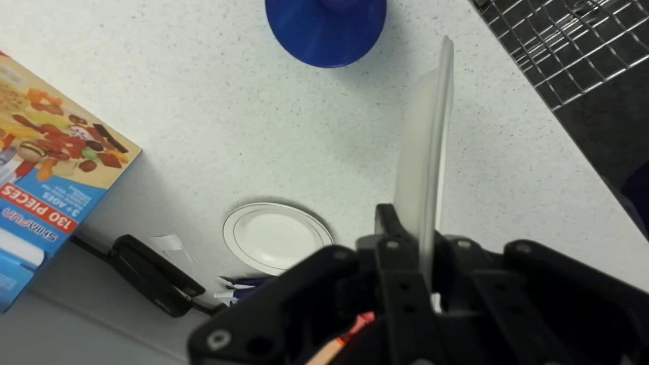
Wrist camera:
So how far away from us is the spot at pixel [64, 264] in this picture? 0.566 metres
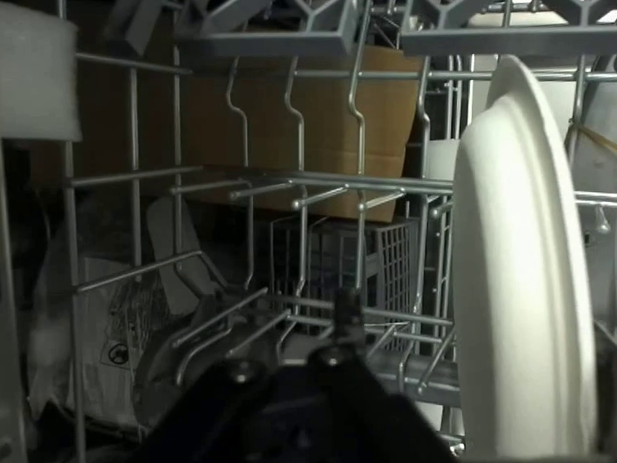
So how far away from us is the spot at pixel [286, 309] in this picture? 0.352 metres
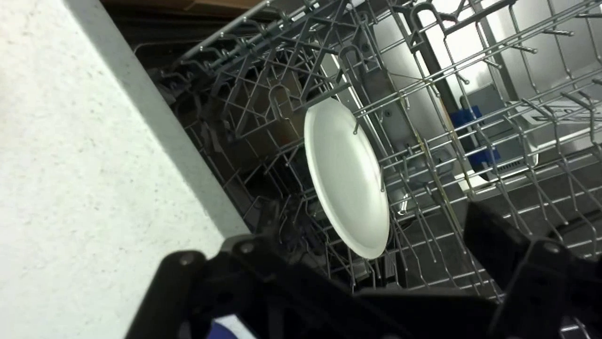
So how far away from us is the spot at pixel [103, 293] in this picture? 0.256 metres
